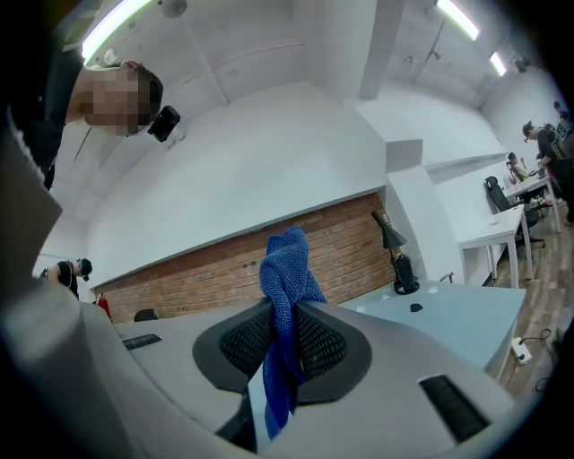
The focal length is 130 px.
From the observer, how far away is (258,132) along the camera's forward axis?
1081mm

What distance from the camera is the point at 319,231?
0.95 metres

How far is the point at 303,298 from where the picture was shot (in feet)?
0.32

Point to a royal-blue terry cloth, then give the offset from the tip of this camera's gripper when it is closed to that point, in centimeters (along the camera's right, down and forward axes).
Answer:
(284, 297), offset (0.5, -0.4, -1.4)

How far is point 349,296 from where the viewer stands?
2.716 ft

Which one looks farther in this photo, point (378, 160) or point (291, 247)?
point (378, 160)

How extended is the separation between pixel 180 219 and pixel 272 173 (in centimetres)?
86.1

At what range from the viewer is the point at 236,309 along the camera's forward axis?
0.08 metres

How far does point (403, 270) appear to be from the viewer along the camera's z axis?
0.59 m

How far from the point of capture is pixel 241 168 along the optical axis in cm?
99.7

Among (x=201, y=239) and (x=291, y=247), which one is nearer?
(x=291, y=247)

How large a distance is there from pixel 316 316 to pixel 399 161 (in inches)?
45.89

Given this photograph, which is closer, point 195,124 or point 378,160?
point 378,160

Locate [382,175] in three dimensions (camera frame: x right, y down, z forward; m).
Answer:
(0.683, -0.392, 0.819)

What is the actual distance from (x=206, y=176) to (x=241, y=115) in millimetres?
843

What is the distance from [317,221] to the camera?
966mm

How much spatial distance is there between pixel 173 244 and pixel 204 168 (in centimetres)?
72.9

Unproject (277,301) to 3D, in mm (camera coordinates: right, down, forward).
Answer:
(-7, 52, 91)
